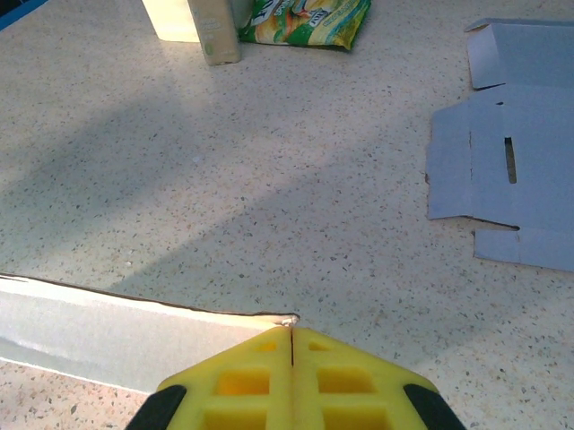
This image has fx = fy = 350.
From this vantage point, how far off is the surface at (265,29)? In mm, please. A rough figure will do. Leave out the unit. 437
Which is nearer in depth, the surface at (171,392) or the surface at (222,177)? surface at (171,392)
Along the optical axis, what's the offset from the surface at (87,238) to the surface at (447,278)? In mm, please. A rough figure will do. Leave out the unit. -49
